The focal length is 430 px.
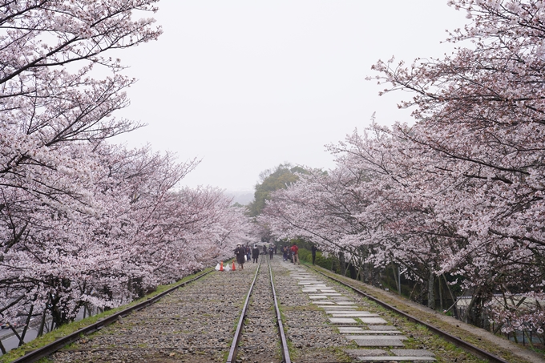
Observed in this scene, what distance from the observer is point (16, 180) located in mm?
7160

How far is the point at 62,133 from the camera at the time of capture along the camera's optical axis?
8.53 m

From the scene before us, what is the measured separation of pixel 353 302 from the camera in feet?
43.7

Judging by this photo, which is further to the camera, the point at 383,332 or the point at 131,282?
the point at 131,282

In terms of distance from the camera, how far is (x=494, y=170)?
728 centimetres

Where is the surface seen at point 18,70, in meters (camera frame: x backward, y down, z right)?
(-6.62, -1.71, -3.92)

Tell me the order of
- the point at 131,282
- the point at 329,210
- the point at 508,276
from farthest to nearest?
the point at 329,210
the point at 131,282
the point at 508,276

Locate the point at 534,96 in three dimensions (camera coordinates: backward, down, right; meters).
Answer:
(-5.60, -1.11, 3.43)

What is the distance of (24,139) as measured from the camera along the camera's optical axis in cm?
596

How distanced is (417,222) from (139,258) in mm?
10002

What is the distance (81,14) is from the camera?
6582 millimetres

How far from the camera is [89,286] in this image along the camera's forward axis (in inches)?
560

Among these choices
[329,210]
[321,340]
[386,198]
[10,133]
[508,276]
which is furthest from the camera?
[329,210]

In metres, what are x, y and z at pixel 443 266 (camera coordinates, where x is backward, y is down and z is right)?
(-9.12, 1.81, 3.64)

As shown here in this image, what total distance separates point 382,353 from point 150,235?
1117cm

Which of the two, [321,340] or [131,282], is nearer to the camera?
[321,340]

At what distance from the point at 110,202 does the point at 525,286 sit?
468 inches

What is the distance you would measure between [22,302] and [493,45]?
51.1 feet

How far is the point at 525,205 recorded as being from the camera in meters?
7.16

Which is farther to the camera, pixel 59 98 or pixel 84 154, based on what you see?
pixel 84 154

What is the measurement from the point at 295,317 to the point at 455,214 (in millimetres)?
4441

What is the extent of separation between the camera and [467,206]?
7781mm

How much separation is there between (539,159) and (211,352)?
6416mm
